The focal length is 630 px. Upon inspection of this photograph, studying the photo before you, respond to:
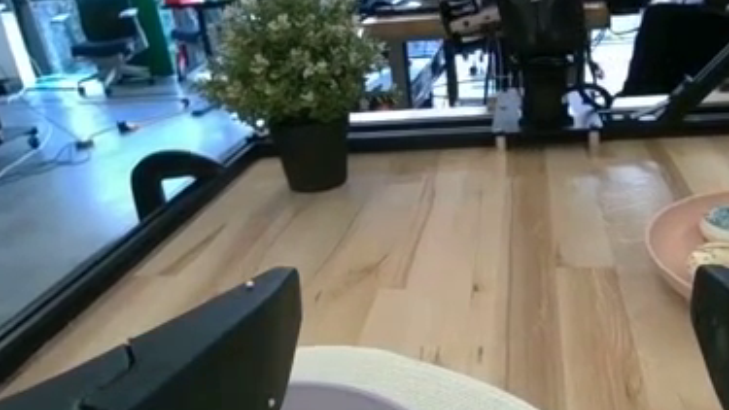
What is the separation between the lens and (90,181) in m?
3.571

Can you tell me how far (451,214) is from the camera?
1.873ft

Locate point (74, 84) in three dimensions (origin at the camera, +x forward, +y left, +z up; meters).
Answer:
(4.517, 1.944, 0.822)

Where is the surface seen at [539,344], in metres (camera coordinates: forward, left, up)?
(0.376, -0.107, -0.085)

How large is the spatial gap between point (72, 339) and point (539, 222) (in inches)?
14.40

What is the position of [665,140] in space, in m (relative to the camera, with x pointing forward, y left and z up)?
(0.678, -0.343, 0.073)

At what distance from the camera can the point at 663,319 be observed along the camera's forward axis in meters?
0.378

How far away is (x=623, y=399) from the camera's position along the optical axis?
320 mm

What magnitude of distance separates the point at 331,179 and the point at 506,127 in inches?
8.70

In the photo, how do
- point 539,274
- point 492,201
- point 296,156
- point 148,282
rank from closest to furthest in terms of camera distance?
point 539,274
point 148,282
point 492,201
point 296,156

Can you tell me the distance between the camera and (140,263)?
22.35 inches

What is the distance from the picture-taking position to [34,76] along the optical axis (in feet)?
14.853

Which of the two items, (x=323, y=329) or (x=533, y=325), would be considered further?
(x=323, y=329)

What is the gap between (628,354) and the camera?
35.3 cm

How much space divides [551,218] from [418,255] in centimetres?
12.4

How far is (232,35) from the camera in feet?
1.970

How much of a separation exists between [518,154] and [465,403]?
0.418 m

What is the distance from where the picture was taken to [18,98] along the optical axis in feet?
15.280

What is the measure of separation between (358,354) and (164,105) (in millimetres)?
4246

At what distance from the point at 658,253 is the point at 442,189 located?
0.255m

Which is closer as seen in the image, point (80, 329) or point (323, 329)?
point (323, 329)

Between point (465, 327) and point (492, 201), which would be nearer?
point (465, 327)

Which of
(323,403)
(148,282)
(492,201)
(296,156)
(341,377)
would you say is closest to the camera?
(323,403)
